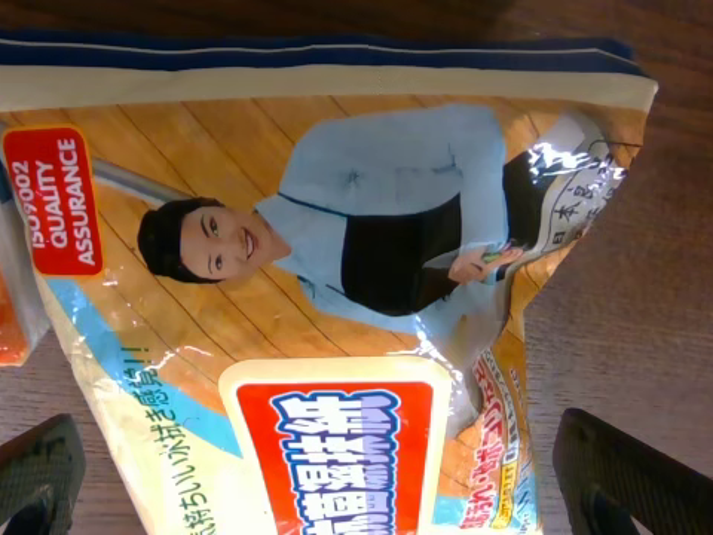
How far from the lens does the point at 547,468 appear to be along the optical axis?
187 millimetres

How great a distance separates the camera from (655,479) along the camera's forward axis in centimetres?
7.1

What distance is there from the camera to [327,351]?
0.323ft

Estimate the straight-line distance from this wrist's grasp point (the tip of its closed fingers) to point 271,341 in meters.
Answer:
0.021

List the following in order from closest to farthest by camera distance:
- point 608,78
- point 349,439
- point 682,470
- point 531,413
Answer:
point 682,470
point 608,78
point 349,439
point 531,413

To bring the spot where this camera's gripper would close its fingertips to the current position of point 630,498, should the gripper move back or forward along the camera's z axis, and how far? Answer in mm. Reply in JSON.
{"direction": "back", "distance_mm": 18}

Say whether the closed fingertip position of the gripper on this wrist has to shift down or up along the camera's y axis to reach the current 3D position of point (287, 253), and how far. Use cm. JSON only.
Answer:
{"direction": "up", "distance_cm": 3.7}

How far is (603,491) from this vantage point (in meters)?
0.084

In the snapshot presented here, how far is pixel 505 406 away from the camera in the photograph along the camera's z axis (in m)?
0.124

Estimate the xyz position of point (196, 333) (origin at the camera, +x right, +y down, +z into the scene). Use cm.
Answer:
(-3.3, 1.4, 9.7)

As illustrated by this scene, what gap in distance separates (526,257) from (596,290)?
6.2 cm

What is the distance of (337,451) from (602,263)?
0.321 ft

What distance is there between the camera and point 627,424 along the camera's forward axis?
0.184 metres

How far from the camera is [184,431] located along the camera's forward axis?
0.376ft

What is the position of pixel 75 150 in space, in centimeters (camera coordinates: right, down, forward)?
(-5.3, -2.2, 8.7)

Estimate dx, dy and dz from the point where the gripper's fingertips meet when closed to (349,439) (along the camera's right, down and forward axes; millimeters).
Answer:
(6, 8, 23)

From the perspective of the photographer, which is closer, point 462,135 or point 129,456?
point 462,135

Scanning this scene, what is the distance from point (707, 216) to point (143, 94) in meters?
0.160

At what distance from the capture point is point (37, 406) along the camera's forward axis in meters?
0.139

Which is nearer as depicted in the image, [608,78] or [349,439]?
[608,78]

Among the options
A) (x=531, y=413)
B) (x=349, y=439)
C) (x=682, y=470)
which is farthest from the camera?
(x=531, y=413)

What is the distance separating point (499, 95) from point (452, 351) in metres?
0.051

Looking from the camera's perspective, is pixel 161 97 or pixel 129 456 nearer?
pixel 161 97

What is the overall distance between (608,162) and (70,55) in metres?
0.105

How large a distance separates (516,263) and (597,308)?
0.066 m

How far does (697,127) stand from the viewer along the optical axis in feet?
0.457

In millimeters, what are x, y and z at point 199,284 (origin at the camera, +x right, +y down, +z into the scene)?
(-31, 3, 93)
